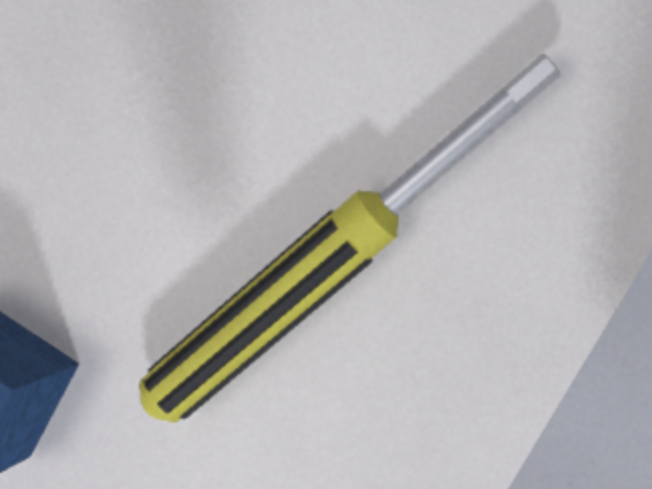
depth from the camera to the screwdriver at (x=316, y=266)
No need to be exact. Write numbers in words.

Nineteen centimetres

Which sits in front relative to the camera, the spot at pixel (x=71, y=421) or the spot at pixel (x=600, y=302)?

The spot at pixel (x=600, y=302)

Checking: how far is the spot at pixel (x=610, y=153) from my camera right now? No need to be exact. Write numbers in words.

Eighteen centimetres

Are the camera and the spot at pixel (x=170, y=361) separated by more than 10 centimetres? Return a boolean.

True

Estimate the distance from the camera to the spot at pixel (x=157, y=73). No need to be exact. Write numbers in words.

Twenty-one centimetres

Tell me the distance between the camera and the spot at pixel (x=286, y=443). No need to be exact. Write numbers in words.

Twenty-one centimetres

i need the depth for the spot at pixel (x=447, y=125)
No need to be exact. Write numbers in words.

Nineteen centimetres

